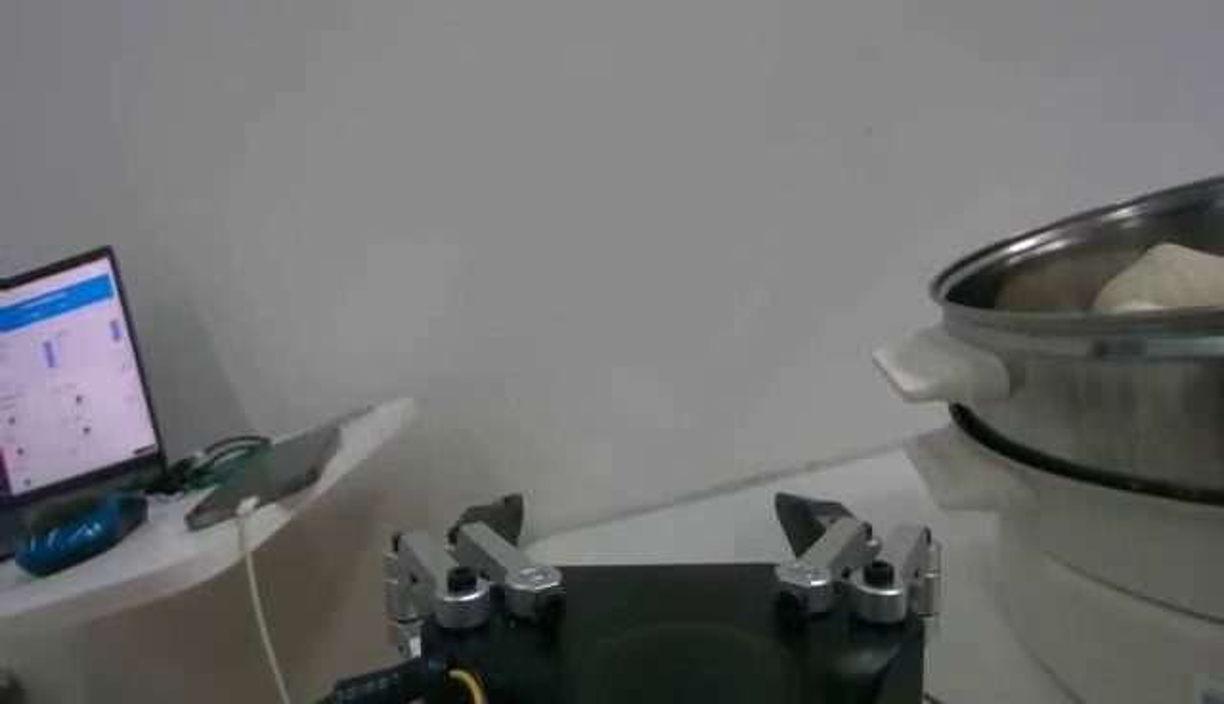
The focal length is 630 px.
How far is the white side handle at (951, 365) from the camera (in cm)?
32.7
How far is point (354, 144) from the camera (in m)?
0.67
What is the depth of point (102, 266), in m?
0.68
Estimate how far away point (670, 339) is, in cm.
67.4
